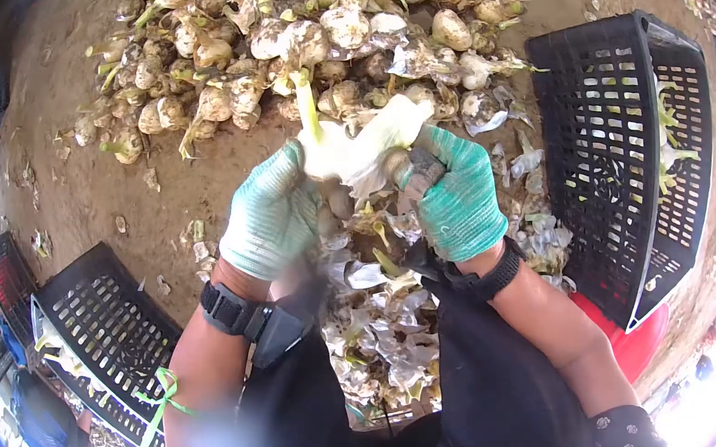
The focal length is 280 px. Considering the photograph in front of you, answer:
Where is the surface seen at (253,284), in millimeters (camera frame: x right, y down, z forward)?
(-88, 50, 219)

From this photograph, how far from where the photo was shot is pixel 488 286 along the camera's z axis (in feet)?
0.624

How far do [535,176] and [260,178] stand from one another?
0.412 meters

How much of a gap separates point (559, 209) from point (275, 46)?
0.488 m

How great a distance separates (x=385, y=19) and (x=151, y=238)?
493 mm

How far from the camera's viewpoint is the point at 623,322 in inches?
10.10

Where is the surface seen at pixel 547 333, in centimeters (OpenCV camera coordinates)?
(15.9, 9.3, 18.6)

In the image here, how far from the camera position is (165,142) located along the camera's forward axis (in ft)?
1.178

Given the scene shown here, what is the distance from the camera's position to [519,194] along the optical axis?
410 millimetres

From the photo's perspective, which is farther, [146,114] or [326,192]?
[146,114]

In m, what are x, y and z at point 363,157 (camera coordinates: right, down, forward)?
(0.003, -0.045, 0.187)

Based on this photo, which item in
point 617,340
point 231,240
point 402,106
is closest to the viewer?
point 402,106

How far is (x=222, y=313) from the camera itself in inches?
7.87

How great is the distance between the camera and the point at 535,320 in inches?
7.40

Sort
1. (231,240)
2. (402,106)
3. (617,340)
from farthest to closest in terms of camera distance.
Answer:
(617,340) > (231,240) > (402,106)

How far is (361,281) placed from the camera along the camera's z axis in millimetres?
397

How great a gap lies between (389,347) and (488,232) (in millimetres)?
286

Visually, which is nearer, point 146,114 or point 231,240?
point 231,240

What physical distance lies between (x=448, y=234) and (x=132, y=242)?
0.540m

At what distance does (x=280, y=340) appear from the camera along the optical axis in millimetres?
218

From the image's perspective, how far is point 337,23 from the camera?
22.2 cm

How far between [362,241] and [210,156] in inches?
10.48
